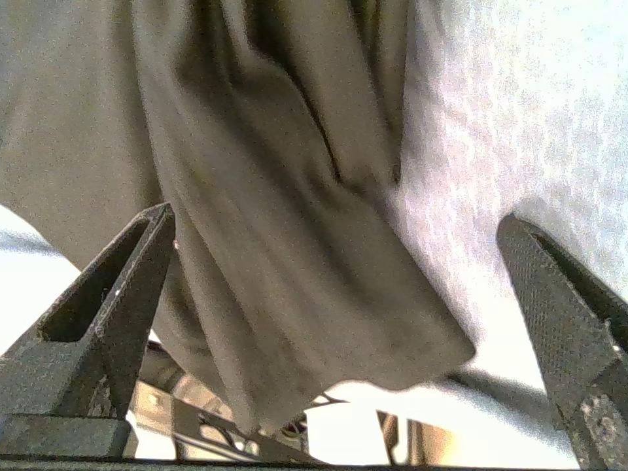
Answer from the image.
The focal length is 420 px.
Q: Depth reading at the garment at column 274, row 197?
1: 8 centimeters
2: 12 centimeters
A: 2: 12 centimeters
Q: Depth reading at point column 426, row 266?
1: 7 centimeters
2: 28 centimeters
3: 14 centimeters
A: 3: 14 centimeters
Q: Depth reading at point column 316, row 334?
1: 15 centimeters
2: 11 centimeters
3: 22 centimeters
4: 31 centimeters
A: 1: 15 centimeters
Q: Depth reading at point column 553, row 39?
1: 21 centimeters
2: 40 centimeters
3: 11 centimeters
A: 3: 11 centimeters
